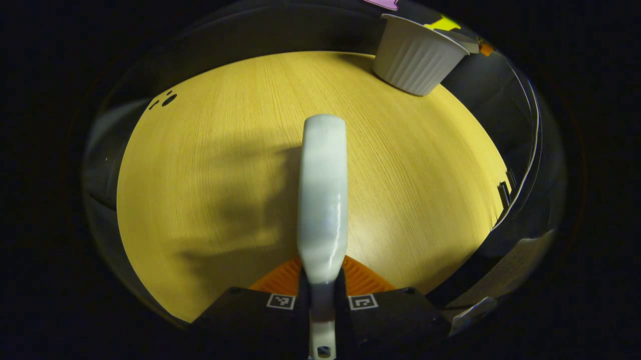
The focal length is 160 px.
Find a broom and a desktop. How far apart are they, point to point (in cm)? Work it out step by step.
Broom: pixel (323, 190), depth: about 10.5 cm
Desktop: pixel (400, 175), depth: about 19.3 cm
Offset across the image: about 10.7 cm
Depth offset = 19.3 - 10.5 = 8.8 cm
Total distance = sqrt(offset across the image^2 + depth offset^2) = sqrt(10.7^2 + 8.8^2) = 13.9 cm
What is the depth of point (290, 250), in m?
0.155
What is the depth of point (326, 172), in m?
0.109
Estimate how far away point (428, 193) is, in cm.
19.2
